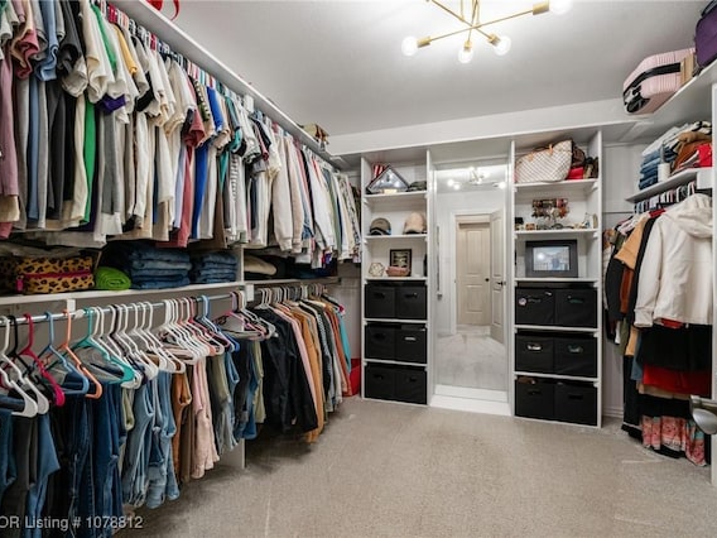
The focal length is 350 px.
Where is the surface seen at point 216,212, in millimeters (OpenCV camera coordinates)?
(-620, -245, 1498)

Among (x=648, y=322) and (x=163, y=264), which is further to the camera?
(x=648, y=322)

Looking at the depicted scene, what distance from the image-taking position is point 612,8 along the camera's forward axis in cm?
179

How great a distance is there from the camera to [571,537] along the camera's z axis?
4.85 ft

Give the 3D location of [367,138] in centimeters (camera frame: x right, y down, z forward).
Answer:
(9, -128, 339)

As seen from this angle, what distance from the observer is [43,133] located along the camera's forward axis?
88 centimetres

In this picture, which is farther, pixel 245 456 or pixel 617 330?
pixel 617 330

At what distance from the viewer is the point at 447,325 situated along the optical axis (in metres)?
3.62

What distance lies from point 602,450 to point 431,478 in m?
1.19

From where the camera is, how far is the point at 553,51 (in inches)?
84.1

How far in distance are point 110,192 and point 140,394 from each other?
680 millimetres

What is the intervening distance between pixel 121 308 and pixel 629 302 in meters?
2.71

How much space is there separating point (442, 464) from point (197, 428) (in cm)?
138

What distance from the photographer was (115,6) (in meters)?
1.22

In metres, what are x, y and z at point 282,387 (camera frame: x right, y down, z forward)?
(-0.42, 0.65, 1.89)

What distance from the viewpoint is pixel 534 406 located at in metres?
2.66

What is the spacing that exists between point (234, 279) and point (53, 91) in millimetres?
1132

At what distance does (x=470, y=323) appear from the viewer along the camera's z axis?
11.8 feet

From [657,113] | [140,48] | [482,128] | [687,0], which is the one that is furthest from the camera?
[482,128]

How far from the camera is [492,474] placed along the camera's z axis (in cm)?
193

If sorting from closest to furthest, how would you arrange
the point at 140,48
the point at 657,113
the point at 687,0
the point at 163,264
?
the point at 140,48
the point at 163,264
the point at 687,0
the point at 657,113

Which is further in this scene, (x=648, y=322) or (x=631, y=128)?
(x=631, y=128)

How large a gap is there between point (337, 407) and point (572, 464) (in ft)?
5.30
